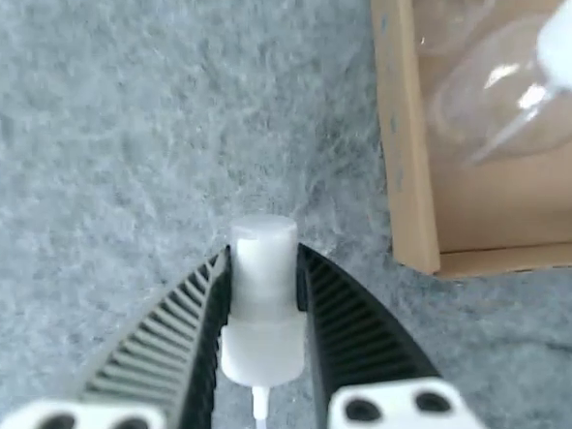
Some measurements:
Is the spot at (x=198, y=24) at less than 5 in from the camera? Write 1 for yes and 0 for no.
0
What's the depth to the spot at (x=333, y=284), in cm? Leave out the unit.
11.6
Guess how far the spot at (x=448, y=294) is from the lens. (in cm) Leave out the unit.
23.6
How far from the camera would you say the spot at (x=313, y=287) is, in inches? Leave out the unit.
4.6
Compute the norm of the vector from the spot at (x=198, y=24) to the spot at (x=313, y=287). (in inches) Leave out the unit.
7.6
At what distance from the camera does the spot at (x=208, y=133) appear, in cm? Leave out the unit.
24.8
